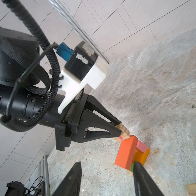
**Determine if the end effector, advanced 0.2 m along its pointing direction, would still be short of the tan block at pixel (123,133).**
no

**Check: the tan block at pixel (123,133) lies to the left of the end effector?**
no

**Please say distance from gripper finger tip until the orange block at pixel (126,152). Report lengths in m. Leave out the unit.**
0.127

